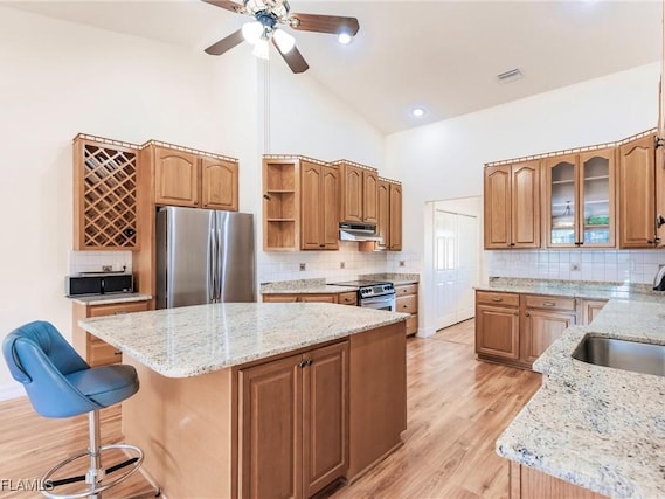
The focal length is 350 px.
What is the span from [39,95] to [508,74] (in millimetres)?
4911

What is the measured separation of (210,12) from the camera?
3.65 meters

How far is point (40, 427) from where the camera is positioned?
278 cm

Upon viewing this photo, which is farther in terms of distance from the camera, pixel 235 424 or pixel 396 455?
pixel 396 455

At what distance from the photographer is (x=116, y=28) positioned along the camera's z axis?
152 inches

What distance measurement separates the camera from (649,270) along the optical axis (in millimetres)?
3449

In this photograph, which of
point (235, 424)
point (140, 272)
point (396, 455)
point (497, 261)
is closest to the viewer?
point (235, 424)

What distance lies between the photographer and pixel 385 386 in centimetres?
216

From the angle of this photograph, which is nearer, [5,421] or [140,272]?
[5,421]

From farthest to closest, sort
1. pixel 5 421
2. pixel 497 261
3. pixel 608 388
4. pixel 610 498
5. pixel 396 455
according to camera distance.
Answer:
pixel 497 261
pixel 5 421
pixel 396 455
pixel 608 388
pixel 610 498

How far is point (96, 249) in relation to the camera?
3605 millimetres

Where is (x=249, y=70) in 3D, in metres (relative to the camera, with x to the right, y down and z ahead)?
(-0.99, -2.15, 4.22)

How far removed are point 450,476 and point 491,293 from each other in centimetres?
242

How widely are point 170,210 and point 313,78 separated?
264cm

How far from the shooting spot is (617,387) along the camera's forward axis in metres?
1.01

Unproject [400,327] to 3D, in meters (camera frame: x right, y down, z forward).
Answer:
(0.46, 0.52, 2.30)

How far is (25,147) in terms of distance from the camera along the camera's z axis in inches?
135

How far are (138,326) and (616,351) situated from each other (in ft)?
8.13

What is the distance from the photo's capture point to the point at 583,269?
385 cm

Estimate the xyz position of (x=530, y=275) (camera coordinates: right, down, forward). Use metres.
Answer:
(2.48, 0.32, 4.25)

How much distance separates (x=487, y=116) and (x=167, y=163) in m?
4.08

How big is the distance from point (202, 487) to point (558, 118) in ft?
16.1
